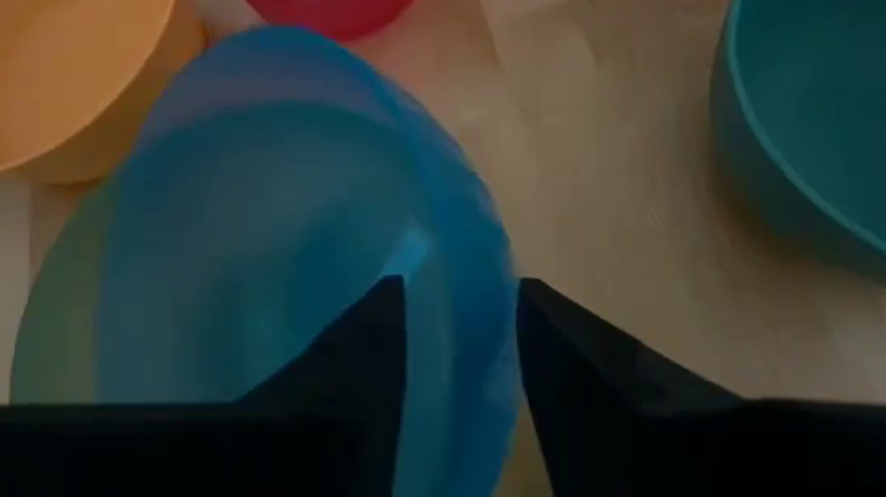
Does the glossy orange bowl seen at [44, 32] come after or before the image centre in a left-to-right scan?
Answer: before
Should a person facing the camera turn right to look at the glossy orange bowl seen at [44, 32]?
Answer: yes
